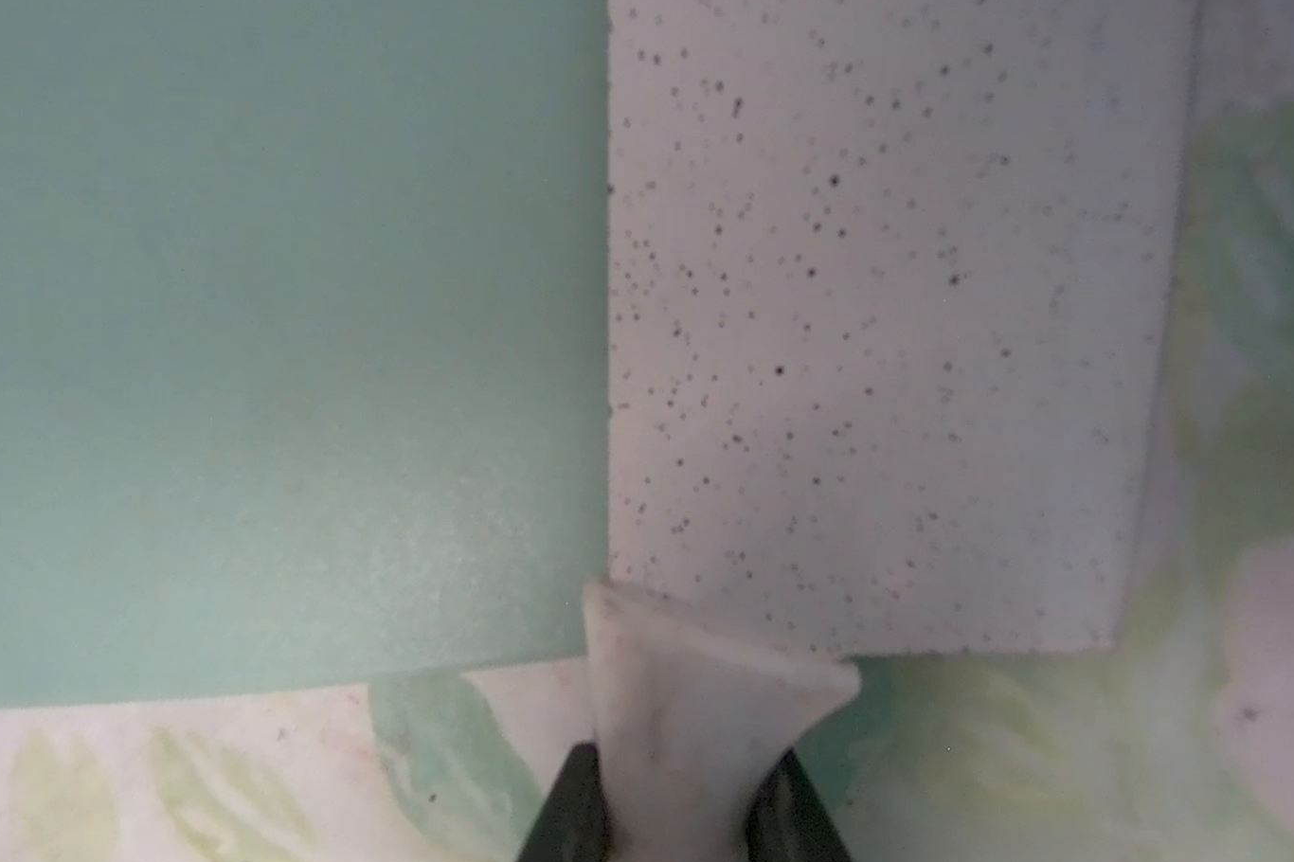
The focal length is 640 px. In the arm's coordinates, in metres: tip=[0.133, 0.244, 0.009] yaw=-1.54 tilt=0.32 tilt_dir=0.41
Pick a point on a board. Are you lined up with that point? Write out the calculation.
Board: at (139, 256)
Going straight down, the gripper lands at: (664, 760)
Error right in the picture ~ -0.074 m
Error up in the picture ~ 0.068 m
Picture right, in the arm's axes = (cos(yaw), sin(yaw)) = (cos(-1.54), sin(-1.54)) = (0.031, -1.000)
Picture up, in the arm's axes = (-sin(yaw), cos(yaw)) = (1.000, 0.031)
Move = error right * picture right + error up * picture up = -0.074 * (0.031, -1.000) + 0.068 * (1.000, 0.031) = (0.066, 0.076) m
Goal = tip + move = (0.133, 0.244) + (0.066, 0.076) = (0.199, 0.320) m
Distance to move = sqrt(0.066**2 + 0.076**2) = 0.101 m
Lined up (within 0.02 m)? 0.101 >= 0.02, so no
